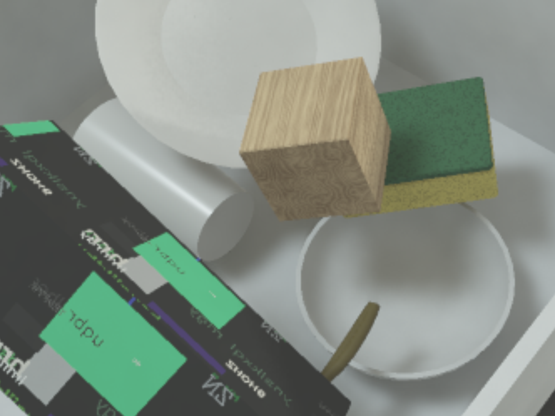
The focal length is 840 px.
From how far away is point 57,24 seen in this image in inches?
22.94

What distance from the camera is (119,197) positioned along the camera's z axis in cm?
38.5

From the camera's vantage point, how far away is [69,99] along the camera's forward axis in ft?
2.058

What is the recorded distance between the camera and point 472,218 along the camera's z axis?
50.9cm

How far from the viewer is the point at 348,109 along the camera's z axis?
41.2 cm

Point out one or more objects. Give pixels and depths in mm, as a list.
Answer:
- plate [224,17]: 519 mm
- bowl [415,284]: 518 mm
- cube [318,141]: 405 mm

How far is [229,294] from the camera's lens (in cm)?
38.5

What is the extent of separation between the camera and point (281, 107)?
43.1 centimetres

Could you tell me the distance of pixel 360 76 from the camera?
0.427 meters
